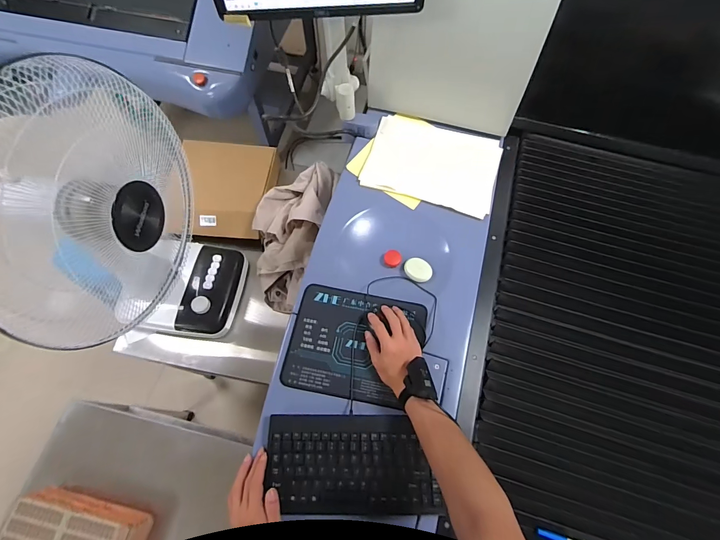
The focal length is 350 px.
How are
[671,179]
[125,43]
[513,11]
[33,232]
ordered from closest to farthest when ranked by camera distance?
[33,232]
[513,11]
[671,179]
[125,43]

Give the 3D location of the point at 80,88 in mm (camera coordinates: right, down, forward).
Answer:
(-463, -300, 573)

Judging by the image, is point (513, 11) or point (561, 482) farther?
point (513, 11)

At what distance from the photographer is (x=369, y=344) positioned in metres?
0.66

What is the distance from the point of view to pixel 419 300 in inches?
28.27

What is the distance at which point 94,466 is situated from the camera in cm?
81.9

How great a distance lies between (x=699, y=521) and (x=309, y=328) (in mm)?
744

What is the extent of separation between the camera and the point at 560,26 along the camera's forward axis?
1356 millimetres

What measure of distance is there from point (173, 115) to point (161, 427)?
6.509 ft

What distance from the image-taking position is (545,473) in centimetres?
61.9

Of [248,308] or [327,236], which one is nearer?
[327,236]

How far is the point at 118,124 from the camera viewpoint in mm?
656

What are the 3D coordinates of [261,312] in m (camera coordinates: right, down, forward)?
(-0.289, 0.125, 1.015)

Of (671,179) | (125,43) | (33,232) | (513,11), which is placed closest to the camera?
(33,232)

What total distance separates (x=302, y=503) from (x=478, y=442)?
1.044 feet

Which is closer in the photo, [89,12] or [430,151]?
[430,151]

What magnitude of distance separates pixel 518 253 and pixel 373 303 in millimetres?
352

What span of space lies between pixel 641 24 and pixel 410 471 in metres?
1.61

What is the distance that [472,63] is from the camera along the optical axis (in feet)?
2.59

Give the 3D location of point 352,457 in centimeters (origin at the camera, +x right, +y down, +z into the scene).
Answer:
(-1.3, 31.2, 57.8)

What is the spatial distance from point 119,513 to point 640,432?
1083mm

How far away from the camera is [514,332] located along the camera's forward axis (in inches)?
27.98

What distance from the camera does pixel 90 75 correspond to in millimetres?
575
